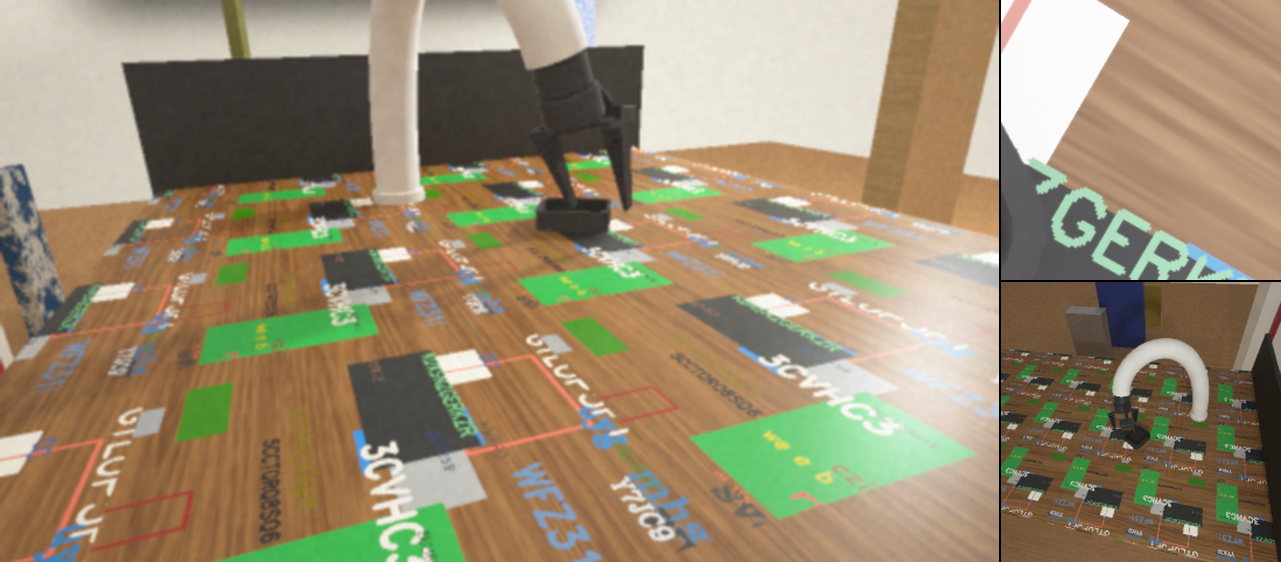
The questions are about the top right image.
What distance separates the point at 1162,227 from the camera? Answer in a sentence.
From the viewpoint of this photo, the point at 1162,227 is 5.9 inches away.
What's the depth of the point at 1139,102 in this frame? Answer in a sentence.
The point at 1139,102 sits 5.7 inches from the camera.
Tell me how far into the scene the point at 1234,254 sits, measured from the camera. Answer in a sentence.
Looking through the camera, the point at 1234,254 is about 6.1 inches away.
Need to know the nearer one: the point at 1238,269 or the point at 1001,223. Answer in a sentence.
Of the two, the point at 1238,269 and the point at 1001,223, the one nearest the camera is the point at 1001,223.
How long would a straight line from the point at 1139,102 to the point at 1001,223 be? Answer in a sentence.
The point at 1139,102 and the point at 1001,223 sit about 1.5 inches from each other.
